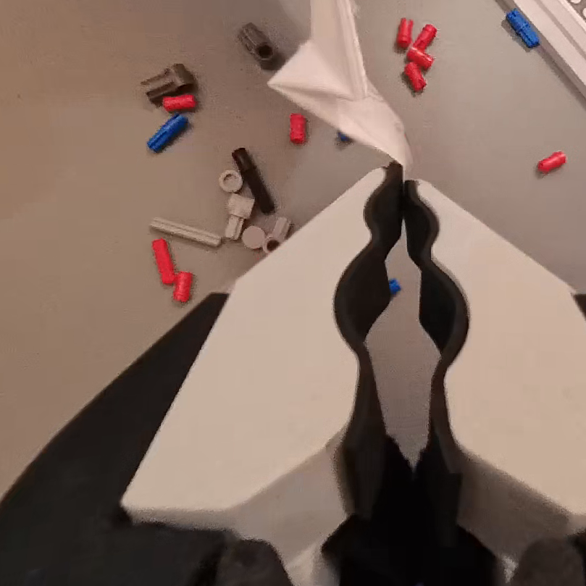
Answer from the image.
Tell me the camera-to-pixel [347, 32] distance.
around 12.9 centimeters
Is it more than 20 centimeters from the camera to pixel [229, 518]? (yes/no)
no
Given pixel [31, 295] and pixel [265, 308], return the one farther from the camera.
pixel [31, 295]
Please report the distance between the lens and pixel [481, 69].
around 21.0 centimeters
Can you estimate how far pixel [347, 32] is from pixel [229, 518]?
around 10.5 centimeters
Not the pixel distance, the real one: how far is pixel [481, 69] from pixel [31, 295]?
around 17.8 centimeters
